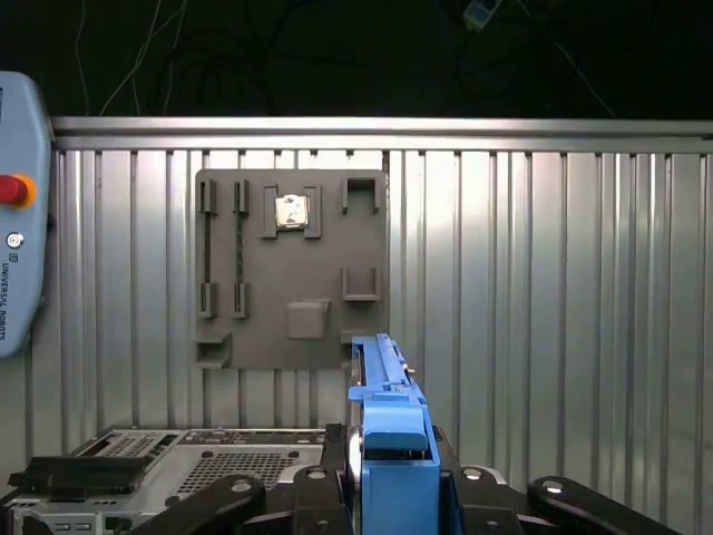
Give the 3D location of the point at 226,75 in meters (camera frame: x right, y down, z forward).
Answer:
(-0.382, -0.583, 1.288)

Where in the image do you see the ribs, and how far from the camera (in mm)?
(256,300), 475 mm

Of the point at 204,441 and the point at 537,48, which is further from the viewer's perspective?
the point at 537,48

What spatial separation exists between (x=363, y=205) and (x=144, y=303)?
0.263 meters

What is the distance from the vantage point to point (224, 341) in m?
0.452

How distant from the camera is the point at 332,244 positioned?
1.553ft

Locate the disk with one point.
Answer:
[386, 390]

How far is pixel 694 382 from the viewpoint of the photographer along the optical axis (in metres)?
0.488

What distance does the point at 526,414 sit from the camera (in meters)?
0.485

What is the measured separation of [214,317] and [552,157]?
40.7 cm

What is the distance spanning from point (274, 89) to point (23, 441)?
1.093 metres

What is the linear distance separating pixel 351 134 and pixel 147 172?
227mm

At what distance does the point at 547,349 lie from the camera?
0.484 metres

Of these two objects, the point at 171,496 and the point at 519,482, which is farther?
the point at 519,482

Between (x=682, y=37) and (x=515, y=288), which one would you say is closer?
(x=515, y=288)

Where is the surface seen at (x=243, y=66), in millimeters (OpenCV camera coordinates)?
(-333, -609, 1287)

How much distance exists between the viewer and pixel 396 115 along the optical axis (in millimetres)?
1285

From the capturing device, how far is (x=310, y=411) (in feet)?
1.592

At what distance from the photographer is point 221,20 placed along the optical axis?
4.211 ft
